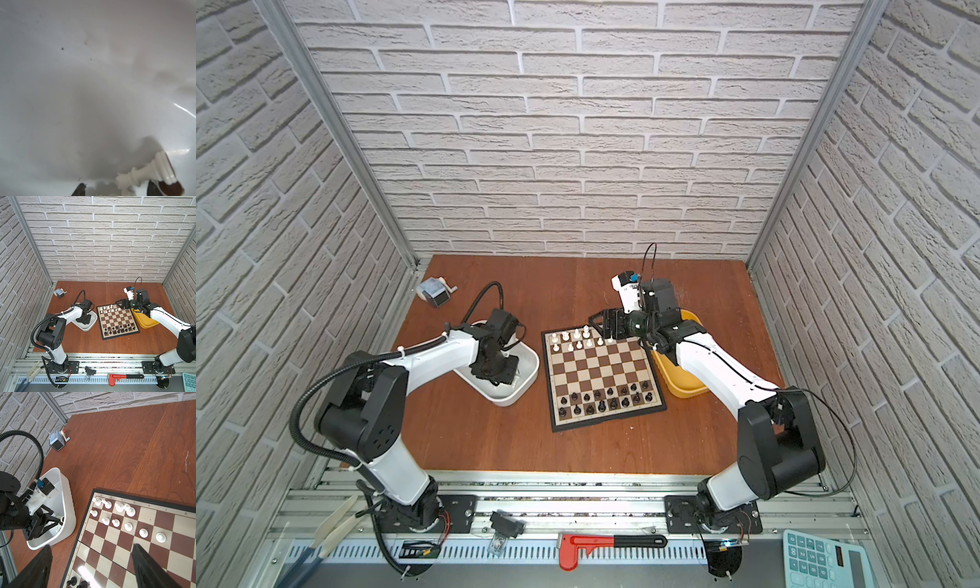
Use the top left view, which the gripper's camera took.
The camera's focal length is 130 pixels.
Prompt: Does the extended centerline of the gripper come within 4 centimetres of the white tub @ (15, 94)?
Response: no

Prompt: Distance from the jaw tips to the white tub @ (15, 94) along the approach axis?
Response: The white tub @ (15, 94) lies ahead of the gripper tips, along the gripper axis, by 3.0 centimetres.

